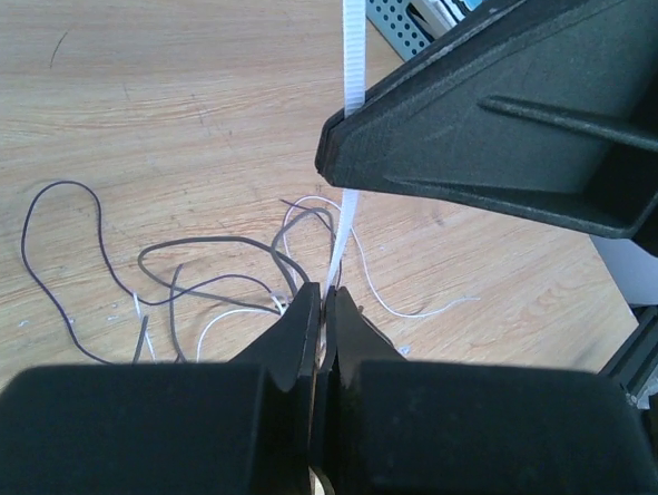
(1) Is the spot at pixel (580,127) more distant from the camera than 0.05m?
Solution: yes
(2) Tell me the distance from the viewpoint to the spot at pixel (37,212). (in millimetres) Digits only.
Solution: 310
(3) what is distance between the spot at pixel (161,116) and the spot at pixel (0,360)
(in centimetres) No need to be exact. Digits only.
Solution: 23
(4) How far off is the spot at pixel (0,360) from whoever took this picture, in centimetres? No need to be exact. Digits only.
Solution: 27
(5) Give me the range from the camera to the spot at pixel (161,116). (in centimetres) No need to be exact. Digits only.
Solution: 39
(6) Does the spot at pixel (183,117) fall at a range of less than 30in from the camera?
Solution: yes
